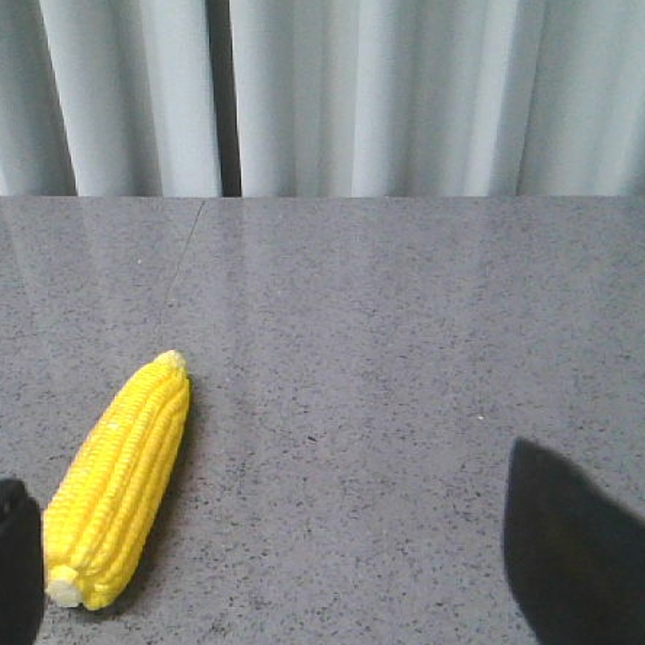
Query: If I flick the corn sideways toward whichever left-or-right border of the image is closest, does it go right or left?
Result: Left.
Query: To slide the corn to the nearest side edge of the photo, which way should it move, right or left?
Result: Left.
